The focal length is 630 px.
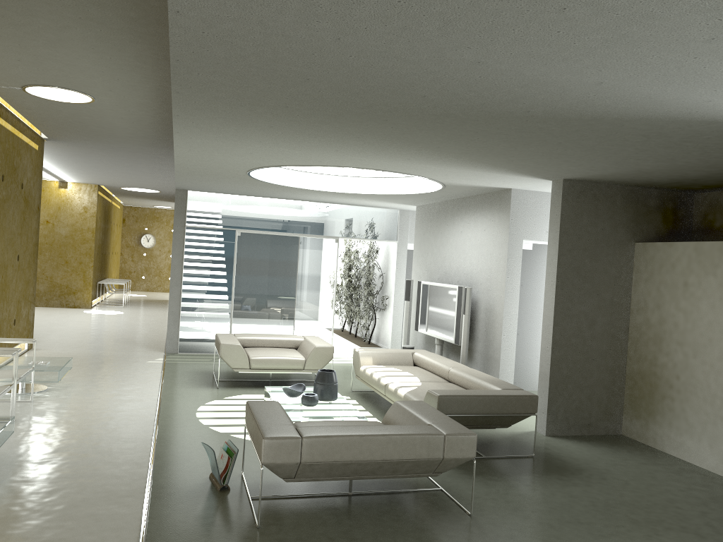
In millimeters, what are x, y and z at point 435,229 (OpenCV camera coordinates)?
(1153, -650, 9691)

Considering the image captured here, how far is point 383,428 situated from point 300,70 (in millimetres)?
2368

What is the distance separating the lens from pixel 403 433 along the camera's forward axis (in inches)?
164

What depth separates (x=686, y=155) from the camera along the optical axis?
493 cm

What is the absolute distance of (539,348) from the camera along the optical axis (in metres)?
7.90

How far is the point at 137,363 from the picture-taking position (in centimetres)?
923

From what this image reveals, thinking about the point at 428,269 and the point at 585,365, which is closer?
the point at 585,365

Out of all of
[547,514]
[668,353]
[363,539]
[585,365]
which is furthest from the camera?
[585,365]

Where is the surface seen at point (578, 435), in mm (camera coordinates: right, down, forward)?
(2312, 1756, 6668)

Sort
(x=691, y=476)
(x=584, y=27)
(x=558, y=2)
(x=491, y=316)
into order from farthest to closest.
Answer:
(x=491, y=316)
(x=691, y=476)
(x=584, y=27)
(x=558, y=2)

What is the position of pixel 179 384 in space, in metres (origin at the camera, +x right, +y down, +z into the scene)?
(-2.31, 1.44, 7.96)

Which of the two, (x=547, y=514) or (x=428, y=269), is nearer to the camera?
(x=547, y=514)

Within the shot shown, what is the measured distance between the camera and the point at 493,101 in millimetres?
3709

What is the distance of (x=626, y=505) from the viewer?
4.70 meters

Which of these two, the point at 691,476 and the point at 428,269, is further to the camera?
the point at 428,269

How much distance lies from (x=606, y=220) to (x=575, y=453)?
8.07 ft

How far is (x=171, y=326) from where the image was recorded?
10304mm

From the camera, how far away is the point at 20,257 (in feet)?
29.0

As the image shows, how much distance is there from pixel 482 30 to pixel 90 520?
3.58 meters

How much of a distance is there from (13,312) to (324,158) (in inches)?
209

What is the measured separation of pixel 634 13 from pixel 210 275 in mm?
8894

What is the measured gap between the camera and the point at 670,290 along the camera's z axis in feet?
20.6

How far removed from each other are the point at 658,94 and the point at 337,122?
84.0 inches
